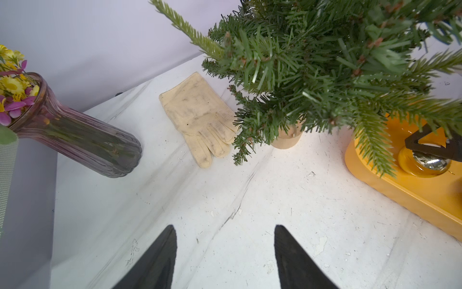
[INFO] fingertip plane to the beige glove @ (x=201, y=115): 33 cm
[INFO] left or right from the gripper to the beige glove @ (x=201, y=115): left
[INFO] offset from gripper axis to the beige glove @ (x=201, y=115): 7 cm left, 4 cm down
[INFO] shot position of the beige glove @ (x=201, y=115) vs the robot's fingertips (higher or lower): higher
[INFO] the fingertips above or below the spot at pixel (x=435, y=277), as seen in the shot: above
